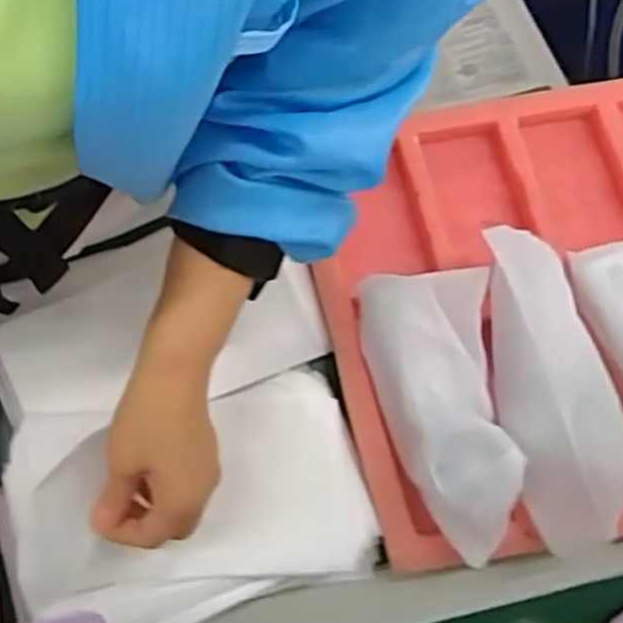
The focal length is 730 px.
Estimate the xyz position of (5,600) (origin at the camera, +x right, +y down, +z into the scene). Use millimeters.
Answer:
(-210, 197, 478)

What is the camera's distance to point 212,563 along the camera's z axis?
500 millimetres

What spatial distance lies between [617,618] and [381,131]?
0.368 metres

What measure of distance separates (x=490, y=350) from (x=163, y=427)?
255 mm

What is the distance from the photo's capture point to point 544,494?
51.8 centimetres

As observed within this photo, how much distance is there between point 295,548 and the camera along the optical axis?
0.508 metres

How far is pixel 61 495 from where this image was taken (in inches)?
16.84

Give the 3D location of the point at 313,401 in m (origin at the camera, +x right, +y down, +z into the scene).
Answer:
(-0.005, 0.062, 0.532)

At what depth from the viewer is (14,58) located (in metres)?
0.235

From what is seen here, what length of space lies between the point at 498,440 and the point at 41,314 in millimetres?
328

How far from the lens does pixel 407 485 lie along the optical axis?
1.764 ft

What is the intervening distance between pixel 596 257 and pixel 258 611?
13.75 inches

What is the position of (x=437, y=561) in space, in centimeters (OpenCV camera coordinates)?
(7.5, 16.3, 52.5)

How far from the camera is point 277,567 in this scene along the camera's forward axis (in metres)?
0.508

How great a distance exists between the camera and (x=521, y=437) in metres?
0.528

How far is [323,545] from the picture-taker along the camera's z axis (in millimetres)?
511
